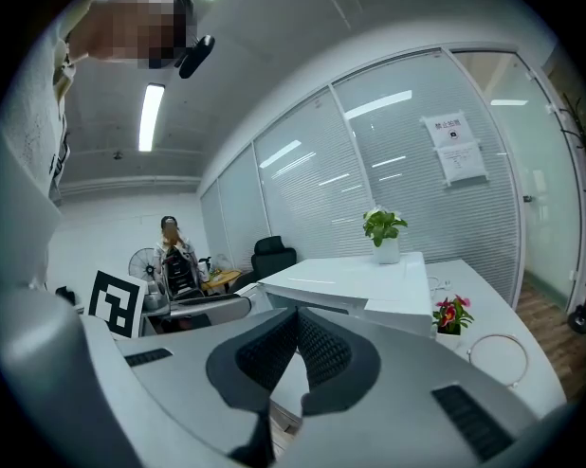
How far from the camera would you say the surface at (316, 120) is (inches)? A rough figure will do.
44 in
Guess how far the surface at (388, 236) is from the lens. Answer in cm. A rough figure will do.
29 cm
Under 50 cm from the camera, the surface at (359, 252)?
no
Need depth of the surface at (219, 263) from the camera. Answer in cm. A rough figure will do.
282 cm
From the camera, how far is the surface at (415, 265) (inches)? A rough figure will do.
10 in
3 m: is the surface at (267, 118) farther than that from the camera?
no
